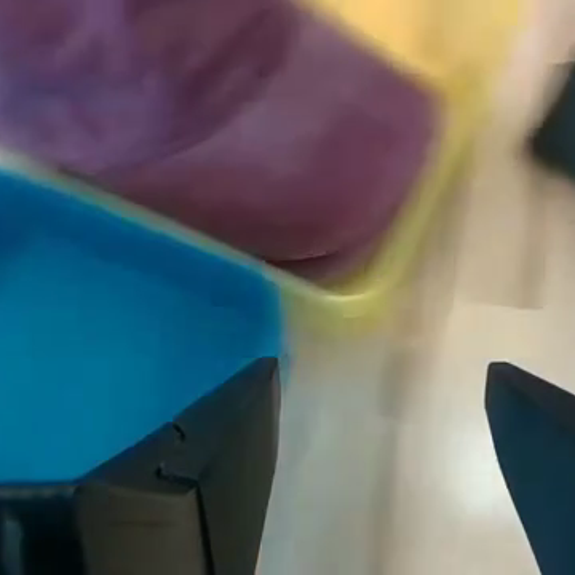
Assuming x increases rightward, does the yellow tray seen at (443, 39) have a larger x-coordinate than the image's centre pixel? yes
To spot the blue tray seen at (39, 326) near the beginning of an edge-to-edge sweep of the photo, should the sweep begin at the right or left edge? left
